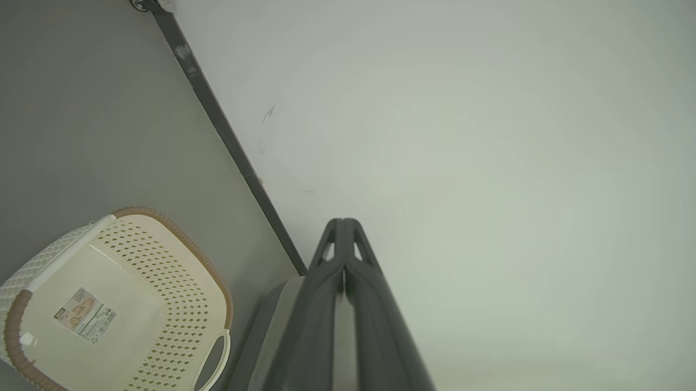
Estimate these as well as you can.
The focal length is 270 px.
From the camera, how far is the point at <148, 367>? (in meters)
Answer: 0.460 m.
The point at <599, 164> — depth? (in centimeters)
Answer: 62.4 cm.
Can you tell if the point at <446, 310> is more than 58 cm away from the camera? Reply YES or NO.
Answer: YES.
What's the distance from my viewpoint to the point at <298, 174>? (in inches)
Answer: 31.5 in.
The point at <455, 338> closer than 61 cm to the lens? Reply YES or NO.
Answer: NO.
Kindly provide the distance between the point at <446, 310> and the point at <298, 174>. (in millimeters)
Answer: 769 mm.
